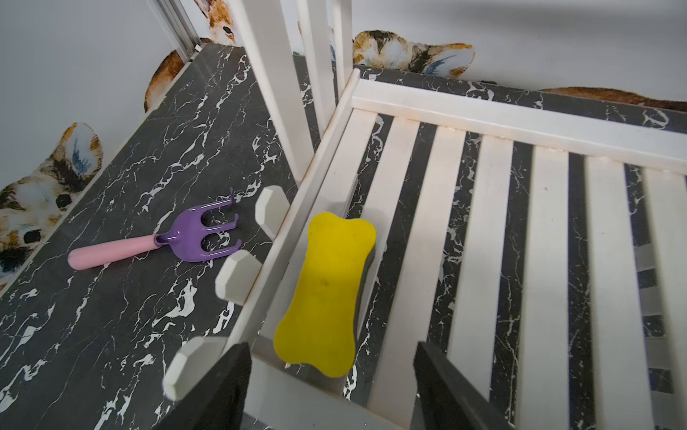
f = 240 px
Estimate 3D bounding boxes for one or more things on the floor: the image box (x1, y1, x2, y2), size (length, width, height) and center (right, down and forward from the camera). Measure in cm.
1. purple hand fork: [68, 189, 242, 270], [20.4, 6.8, 2.3], [-23.5, 3.2, 29.4] cm

